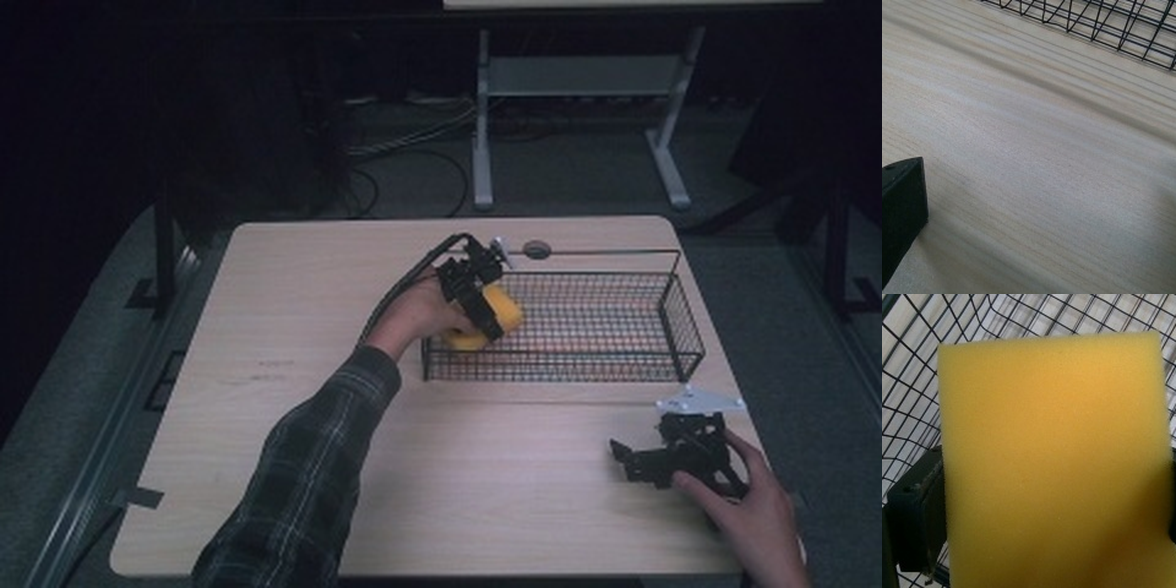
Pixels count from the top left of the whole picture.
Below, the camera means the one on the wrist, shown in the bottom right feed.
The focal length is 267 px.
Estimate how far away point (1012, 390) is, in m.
0.08
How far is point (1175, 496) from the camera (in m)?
0.08
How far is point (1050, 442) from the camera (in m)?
0.08
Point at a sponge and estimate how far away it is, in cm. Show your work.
Pixel: (1054, 466)
Edge pixels: (945, 472), (1171, 459)
Span in pixels = √((1171 - 945)² + (472 - 459)²) = 226 px
Real span ≈ 6.9 cm
Depth = focal length · real span / span in pixels = 267 · 6.9 / 226 = 8.2 cm
